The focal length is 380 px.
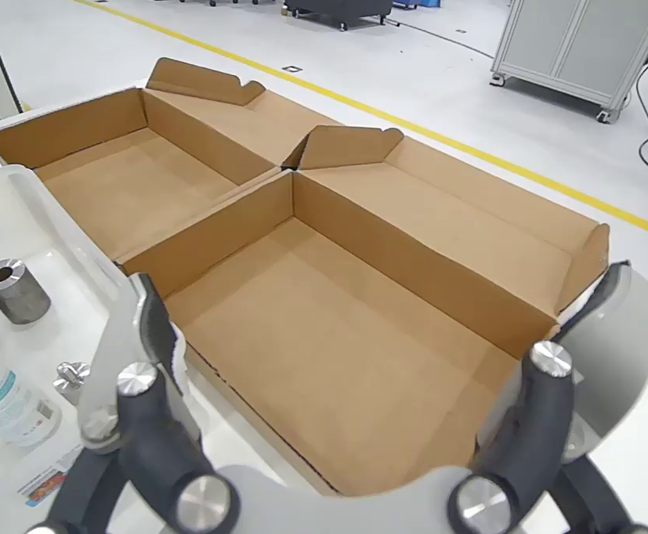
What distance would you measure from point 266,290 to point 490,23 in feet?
19.474

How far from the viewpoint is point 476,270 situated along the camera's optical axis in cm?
34.5

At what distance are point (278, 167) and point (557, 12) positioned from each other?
3.009 m

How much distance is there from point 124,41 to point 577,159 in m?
3.298

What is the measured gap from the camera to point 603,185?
70.59 inches

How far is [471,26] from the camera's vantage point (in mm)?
4413

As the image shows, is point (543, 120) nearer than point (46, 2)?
Yes

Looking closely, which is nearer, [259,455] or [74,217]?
[259,455]

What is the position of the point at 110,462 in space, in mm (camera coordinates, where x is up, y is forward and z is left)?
(-43, 85, 47)

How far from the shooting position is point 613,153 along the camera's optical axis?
2087 millimetres

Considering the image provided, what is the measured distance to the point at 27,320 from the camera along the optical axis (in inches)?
14.67

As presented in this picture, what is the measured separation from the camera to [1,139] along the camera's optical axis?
1.600 ft

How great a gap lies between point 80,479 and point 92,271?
0.327m

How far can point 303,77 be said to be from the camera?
252.2 cm

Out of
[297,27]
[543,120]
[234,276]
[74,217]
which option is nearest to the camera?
[234,276]

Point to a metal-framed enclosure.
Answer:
(586, 30)

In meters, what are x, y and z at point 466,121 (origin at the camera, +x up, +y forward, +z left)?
(0.911, 2.231, -0.872)

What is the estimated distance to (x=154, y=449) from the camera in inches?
2.91
